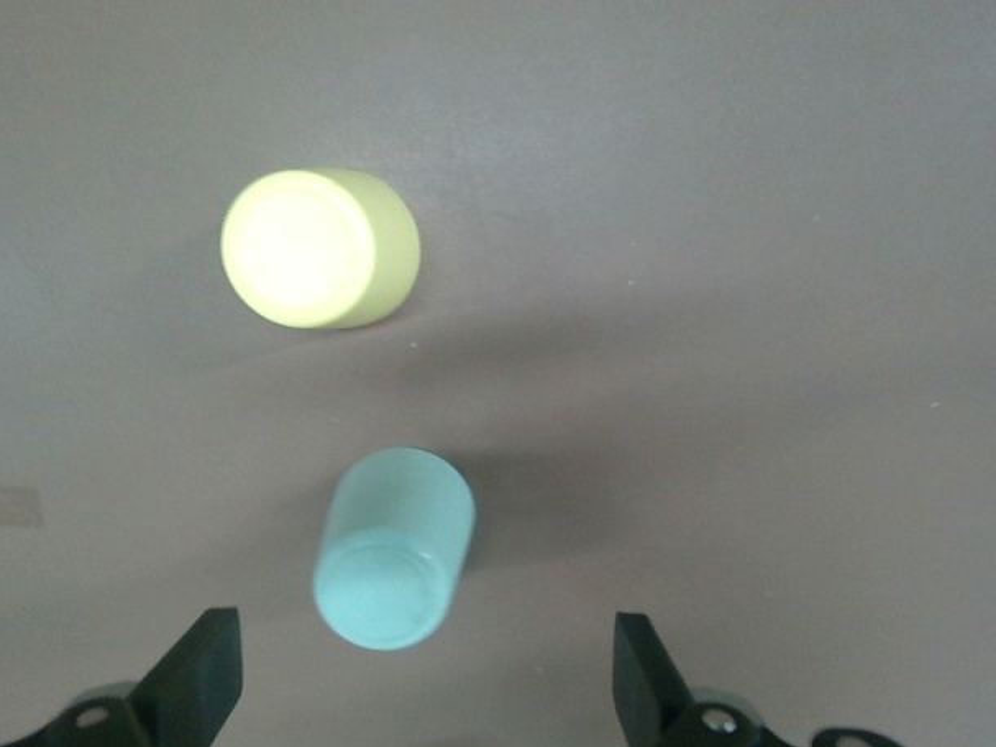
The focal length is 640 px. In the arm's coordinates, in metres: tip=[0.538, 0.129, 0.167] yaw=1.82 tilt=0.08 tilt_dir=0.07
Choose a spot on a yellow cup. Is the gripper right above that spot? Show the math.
Yellow cup: at (319, 245)
Where the gripper would land: (455, 446)
Offset right in the image ~ -0.044 m
Offset up in the image ~ 0.100 m
Image right, in the arm's axes = (cos(yaw), sin(yaw)) = (cos(1.82), sin(1.82)) = (-0.247, 0.969)
Image up, in the arm's axes = (-sin(yaw), cos(yaw)) = (-0.969, -0.247)
Move = offset right * image right + offset up * image up = -0.044 * (-0.247, 0.969) + 0.100 * (-0.969, -0.247) = (-0.086, -0.067) m
Goal = tip + move = (0.538, 0.129) + (-0.086, -0.067) = (0.452, 0.062) m
Length of the move = sqrt((-0.086)**2 + (-0.067)**2) = 0.109 m
Lined up (within 0.02 m)? 0.109 >= 0.02, so no
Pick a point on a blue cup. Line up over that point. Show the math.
Blue cup: at (399, 524)
Where the gripper would land: (455, 446)
Offset right in the image ~ -0.021 m
Offset up in the image ~ -0.014 m
Image right, in the arm's axes = (cos(yaw), sin(yaw)) = (cos(1.82), sin(1.82)) = (-0.247, 0.969)
Image up, in the arm's axes = (-sin(yaw), cos(yaw)) = (-0.969, -0.247)
Move = offset right * image right + offset up * image up = -0.021 * (-0.247, 0.969) + (-0.014) * (-0.969, -0.247) = (0.019, -0.017) m
Goal = tip + move = (0.538, 0.129) + (0.019, -0.017) = (0.557, 0.112) m
Length of the move = sqrt(0.019**2 + (-0.017)**2) = 0.025 m
Lined up before moving (within 0.02 m)? 0.025 >= 0.02, so no
